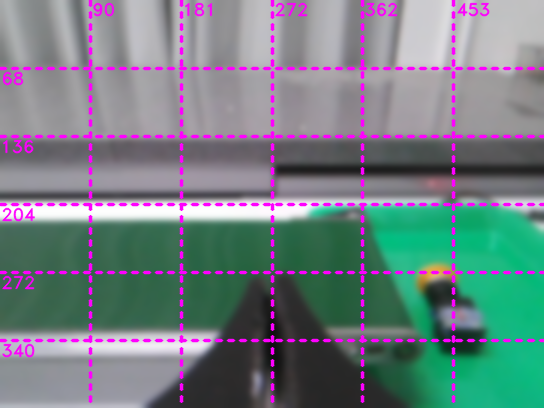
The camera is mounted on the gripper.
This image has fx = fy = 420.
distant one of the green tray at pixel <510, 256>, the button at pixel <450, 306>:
The green tray.
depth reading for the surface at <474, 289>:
425 mm.
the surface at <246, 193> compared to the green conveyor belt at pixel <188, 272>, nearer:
The green conveyor belt at pixel <188, 272>.
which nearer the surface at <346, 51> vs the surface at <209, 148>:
The surface at <209, 148>.
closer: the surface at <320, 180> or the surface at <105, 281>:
The surface at <105, 281>.
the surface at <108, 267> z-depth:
345 mm.
